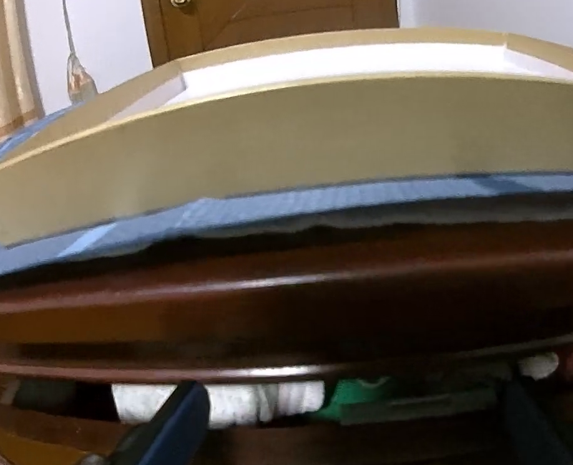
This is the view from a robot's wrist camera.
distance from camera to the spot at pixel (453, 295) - 7 centimeters
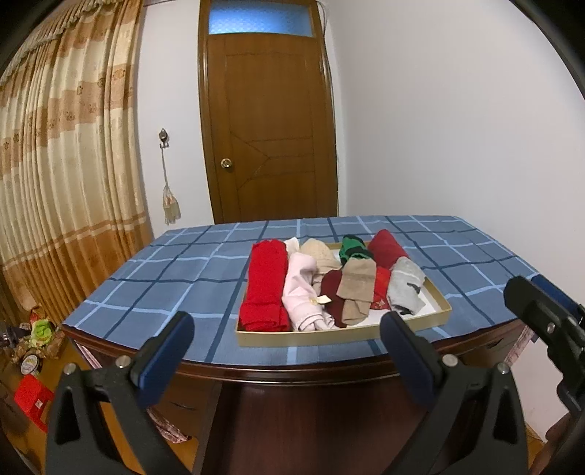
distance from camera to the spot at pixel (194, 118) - 114 centimeters
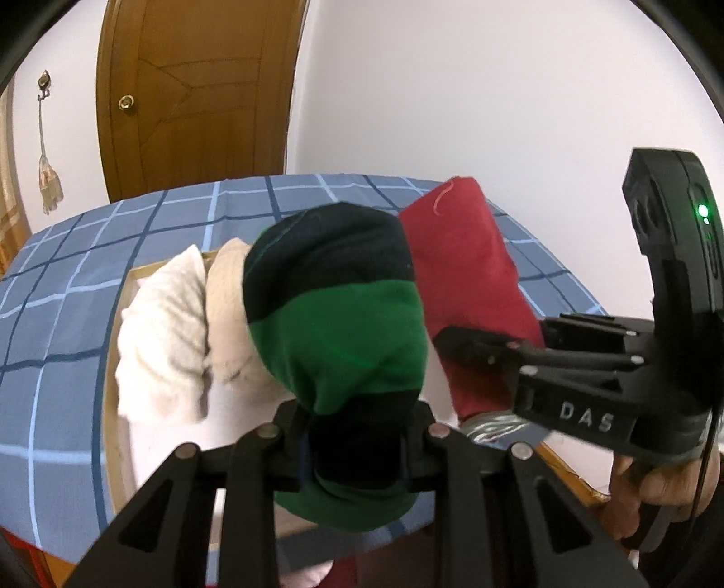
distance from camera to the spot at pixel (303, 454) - 7 centimeters
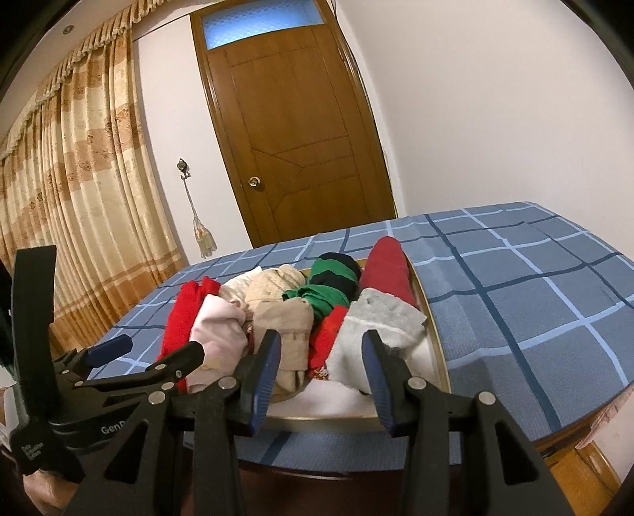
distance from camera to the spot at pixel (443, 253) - 36 centimeters
